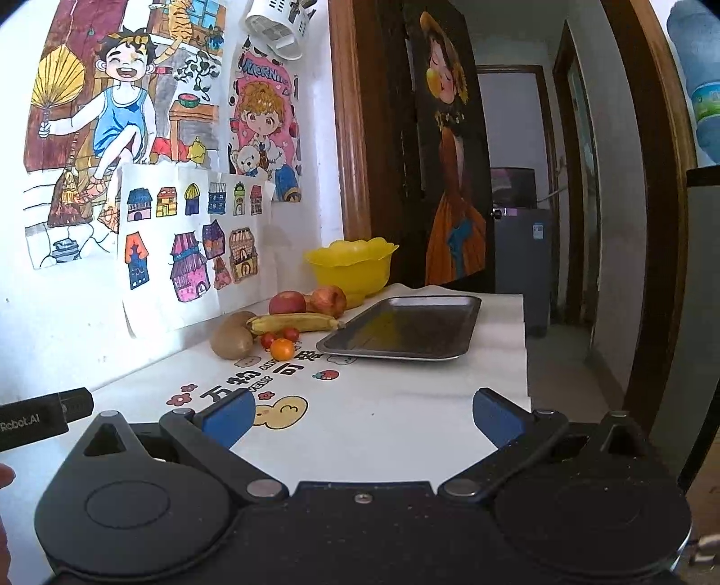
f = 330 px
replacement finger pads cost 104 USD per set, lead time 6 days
Need depth of the white tablecloth at pixel (383, 419) from the camera. Use cm. Number only.
Answer: 30.3
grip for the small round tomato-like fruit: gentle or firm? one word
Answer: Gentle
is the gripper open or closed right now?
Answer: Open, jaws wide apart
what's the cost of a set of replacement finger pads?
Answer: 104 USD
Which one is farther, camera-wise: the spot at pixel (295, 321) or the small orange at pixel (282, 349)?
Answer: spot at pixel (295, 321)
What distance separates the dark metal tray at pixel (405, 330) from the camera in cm? Number only.
Answer: 53.1
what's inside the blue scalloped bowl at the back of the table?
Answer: The scalloped bowl is yellow, not blue, and its contents can't be seen from here.
